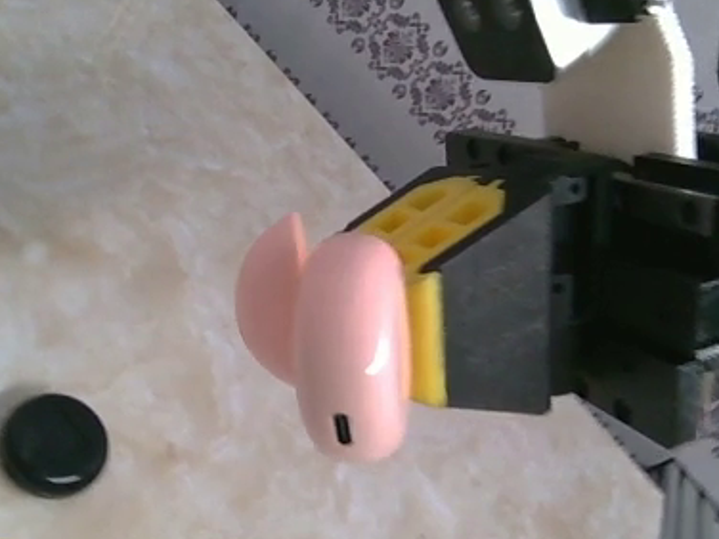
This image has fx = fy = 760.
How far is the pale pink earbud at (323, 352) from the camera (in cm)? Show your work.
True span ≈ 4.2 cm
Edges: (323, 243), (323, 452)
Span in the image = 452 − 243 = 209 px
Distance from the camera = focal length × true span ÷ span in the image = 760 × 4.2 ÷ 209 = 15.3 cm
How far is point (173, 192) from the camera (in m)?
0.50
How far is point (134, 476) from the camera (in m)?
0.37
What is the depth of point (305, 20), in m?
0.73
